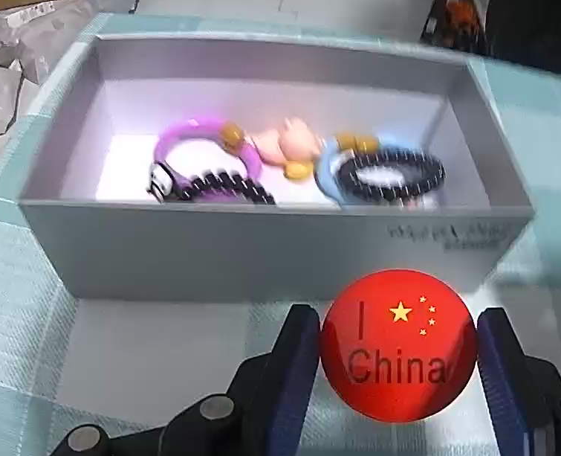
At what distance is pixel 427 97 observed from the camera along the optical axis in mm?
216

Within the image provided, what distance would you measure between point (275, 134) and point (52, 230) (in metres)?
0.12

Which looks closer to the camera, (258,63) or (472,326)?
(472,326)

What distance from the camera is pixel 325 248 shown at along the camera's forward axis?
0.508ft

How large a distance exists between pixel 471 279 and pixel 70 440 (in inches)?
6.42

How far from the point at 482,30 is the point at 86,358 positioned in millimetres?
1170

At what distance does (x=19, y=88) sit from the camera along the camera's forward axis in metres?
0.85

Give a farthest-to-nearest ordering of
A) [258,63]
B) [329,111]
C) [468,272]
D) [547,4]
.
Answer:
1. [547,4]
2. [329,111]
3. [258,63]
4. [468,272]

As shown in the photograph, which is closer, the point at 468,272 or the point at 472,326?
the point at 472,326

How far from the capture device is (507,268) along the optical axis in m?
0.20

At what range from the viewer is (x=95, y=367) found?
0.545 ft

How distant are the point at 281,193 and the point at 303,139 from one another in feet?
0.09

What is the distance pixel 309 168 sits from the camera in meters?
0.22

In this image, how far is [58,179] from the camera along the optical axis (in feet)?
0.53

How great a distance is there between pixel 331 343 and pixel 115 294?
0.10 m

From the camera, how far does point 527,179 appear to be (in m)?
0.24

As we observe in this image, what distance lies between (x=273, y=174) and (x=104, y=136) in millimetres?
90

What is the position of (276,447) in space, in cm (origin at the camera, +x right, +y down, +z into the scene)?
(-0.3, 4.1, 8.0)

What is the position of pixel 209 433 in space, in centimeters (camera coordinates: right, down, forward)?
(-1.5, 3.7, 7.7)

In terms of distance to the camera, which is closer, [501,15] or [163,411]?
[163,411]

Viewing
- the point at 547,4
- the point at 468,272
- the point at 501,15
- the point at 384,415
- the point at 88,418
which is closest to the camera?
the point at 384,415

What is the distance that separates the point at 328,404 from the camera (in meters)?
0.16

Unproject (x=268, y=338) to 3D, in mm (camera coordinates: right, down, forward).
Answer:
(-6, 44, 179)
